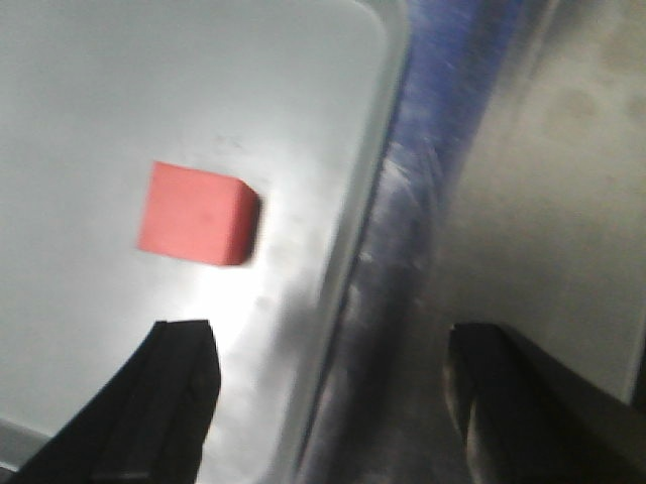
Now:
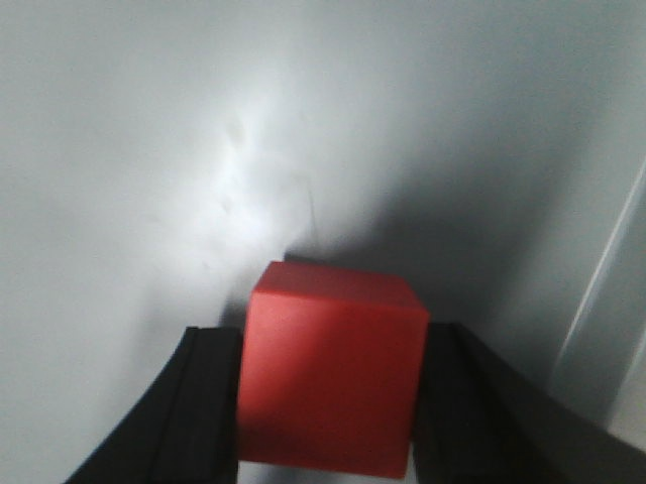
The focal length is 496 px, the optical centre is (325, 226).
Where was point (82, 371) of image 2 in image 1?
[38, 251]
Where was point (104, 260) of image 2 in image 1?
[55, 179]
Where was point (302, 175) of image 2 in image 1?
[172, 120]
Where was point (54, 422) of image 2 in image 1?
[18, 287]
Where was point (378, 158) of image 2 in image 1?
[215, 107]
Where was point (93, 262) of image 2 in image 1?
[48, 181]
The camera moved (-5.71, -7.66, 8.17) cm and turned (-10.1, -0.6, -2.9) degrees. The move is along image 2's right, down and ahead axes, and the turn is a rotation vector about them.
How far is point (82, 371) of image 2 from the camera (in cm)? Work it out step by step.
Same point in image 1: (38, 251)
Lens distortion: small
Without the rotation = (38, 251) rotated by (10.1, 0.6, 2.9) degrees = (44, 149)
Shift in y = 149 - 371 = -222 px
Pixels from centre = 149 - 226 = -77 px
Depth = (focal length × move down - pixels from centre × move ahead) / shift = (496 × (-7.66) - (-77) × 8.17) / (-222) = (-3799.36 - (-629.09)) / (-222) = -3170.27 / (-222) = 14.3 cm
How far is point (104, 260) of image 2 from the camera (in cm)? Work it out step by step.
Same point in image 1: (55, 179)
Lens distortion: small
Without the rotation = (55, 179) rotated by (10.1, 0.6, 2.9) degrees = (57, 75)
Shift in y = 75 - 260 = -185 px
Pixels from centre = 75 - 226 = -151 px
Depth = (focal length × move down - pixels from centre × move ahead) / shift = (496 × (-7.66) - (-151) × 8.17) / (-185) = (-3799.36 - (-1233.67)) / (-185) = -2565.69 / (-185) = 13.9 cm
